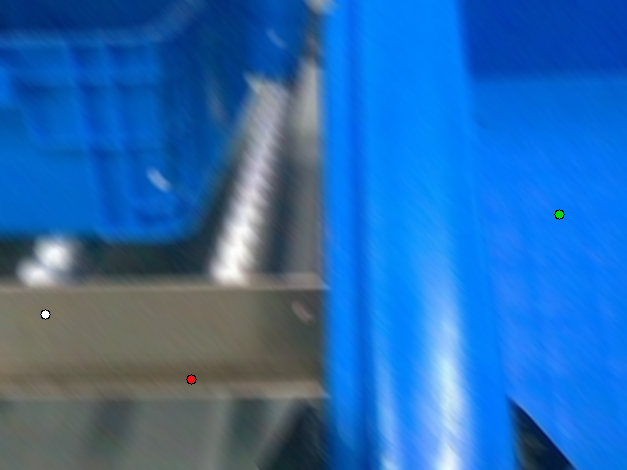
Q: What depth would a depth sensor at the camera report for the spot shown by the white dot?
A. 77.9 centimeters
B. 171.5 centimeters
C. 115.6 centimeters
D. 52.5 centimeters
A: D.
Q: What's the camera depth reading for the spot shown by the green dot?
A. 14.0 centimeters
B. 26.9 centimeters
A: B.
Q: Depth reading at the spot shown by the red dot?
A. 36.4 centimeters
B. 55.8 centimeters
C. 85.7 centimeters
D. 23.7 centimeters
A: B.
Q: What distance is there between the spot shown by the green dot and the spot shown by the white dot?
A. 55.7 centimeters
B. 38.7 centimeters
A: B.
